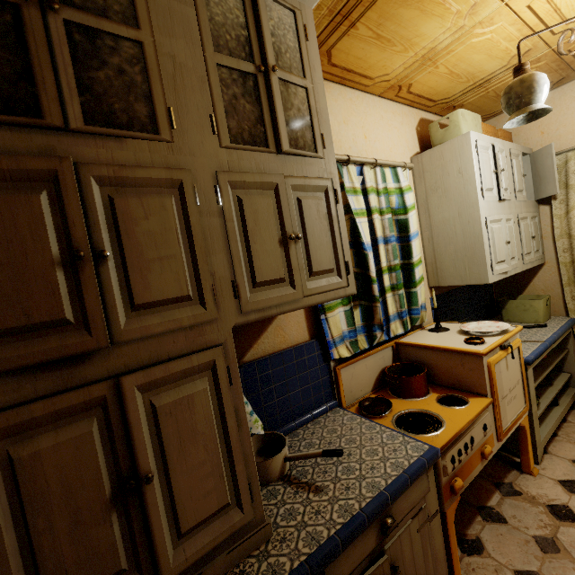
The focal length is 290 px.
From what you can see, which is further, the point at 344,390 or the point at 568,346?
the point at 568,346

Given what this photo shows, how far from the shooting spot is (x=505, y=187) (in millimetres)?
2293

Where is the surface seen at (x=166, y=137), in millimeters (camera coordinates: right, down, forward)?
(-362, -449, 862)

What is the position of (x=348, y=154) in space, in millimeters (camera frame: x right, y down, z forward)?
(429, -944, 2033)

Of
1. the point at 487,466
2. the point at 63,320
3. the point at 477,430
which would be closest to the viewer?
the point at 63,320

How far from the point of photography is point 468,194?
215 cm

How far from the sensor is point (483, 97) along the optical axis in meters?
2.56

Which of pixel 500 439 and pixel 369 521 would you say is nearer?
pixel 369 521

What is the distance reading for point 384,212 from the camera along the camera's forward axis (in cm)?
211

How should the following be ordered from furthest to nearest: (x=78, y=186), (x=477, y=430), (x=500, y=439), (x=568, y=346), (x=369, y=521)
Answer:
1. (x=568, y=346)
2. (x=500, y=439)
3. (x=477, y=430)
4. (x=369, y=521)
5. (x=78, y=186)

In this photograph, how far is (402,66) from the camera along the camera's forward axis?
1.94m

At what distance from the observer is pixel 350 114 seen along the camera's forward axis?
2.07 m

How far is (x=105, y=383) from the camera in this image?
2.44 ft

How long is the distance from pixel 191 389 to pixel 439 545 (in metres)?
1.38

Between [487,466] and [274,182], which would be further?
[487,466]

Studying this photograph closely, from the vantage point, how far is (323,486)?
1.17m

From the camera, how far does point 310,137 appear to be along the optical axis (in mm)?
1188

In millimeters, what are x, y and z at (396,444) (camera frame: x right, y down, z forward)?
(512, 736, 1350)

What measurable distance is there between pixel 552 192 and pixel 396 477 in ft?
9.48

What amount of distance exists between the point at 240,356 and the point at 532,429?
221 cm

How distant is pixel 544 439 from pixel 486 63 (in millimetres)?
2806

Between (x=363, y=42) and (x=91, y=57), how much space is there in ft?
5.06

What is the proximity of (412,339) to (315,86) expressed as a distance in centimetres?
173
